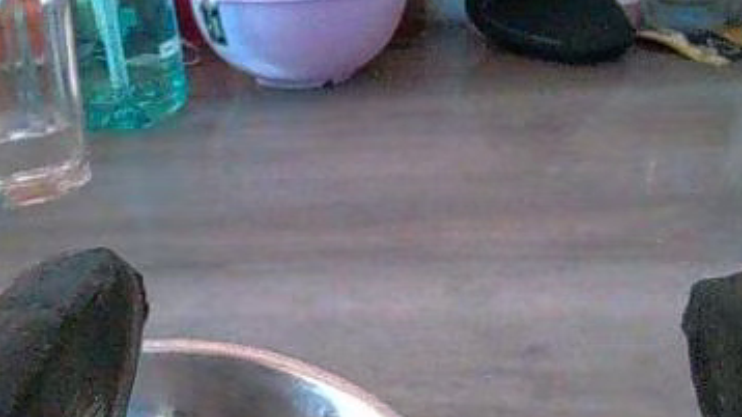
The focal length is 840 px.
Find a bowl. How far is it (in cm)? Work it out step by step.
Pixel: (295, 21)
Edges: (197, 22), (398, 22)
Apparent size = 398 - 197 = 201 px
Physical size ~ 11.7 cm
Distance = focal length * physical size / apparent size = 840 * 11.7 / 201 = 48.9 cm
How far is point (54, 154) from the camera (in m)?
0.378
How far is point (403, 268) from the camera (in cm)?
30.1
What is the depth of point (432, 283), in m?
0.289
